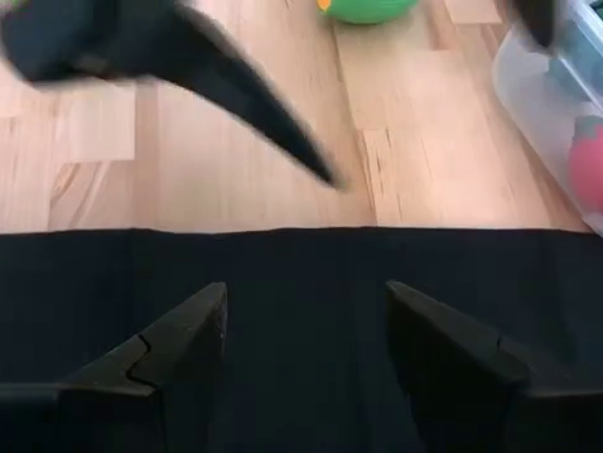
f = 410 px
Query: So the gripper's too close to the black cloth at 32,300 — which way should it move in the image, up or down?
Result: Up.
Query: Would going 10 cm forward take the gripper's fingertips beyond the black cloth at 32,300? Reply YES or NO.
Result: YES.
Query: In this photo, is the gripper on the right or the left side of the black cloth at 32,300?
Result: Right.
